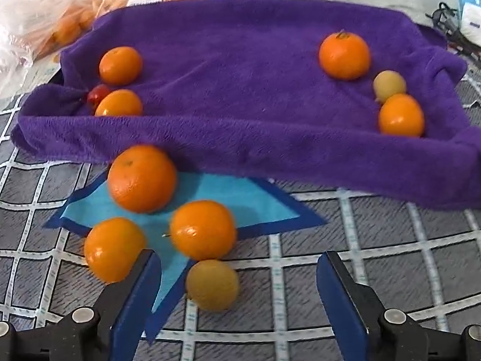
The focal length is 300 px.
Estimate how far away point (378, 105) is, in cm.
20.7
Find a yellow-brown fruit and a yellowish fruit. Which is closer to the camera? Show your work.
Yellow-brown fruit: at (213, 285), depth: about 12.8 cm
Yellowish fruit: at (389, 85), depth: about 19.5 cm
Depths: 12.8 < 19.5
Answer: yellow-brown fruit
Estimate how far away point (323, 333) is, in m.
0.124
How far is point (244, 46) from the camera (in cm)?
27.3
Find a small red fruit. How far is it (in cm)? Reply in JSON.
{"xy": [96, 95], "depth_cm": 21.7}
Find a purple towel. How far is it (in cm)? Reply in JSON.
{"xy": [257, 79], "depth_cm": 23.6}
